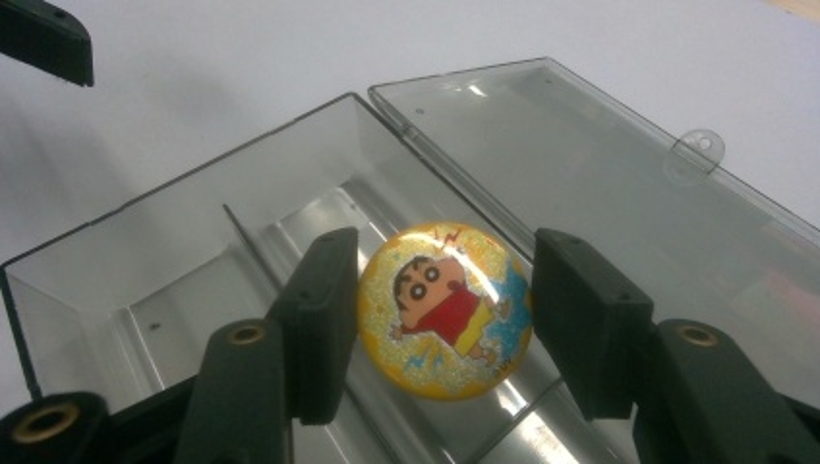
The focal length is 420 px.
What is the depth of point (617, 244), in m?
0.173
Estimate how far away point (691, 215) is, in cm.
18.1
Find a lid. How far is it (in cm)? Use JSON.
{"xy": [567, 167], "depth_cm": 19.6}
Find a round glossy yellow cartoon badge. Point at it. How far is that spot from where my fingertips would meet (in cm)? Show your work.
Where the fingertips would meet: pixel (442, 256), depth ≈ 11.2 cm
Round glossy yellow cartoon badge: pixel (445, 319), depth ≈ 8.6 cm
Ahead = object depth - fingertip depth = 8.6 - 11.2 = -2.6 cm
Right of the fingertips ≈ -0.1 cm
Down from the fingertips ≈ 1.1 cm
Total distance = √(ahead² + right² + down²) = √((-2.6)² + (-0.1)² + 1.1²) = 2.8 cm
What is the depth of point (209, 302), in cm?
16.0
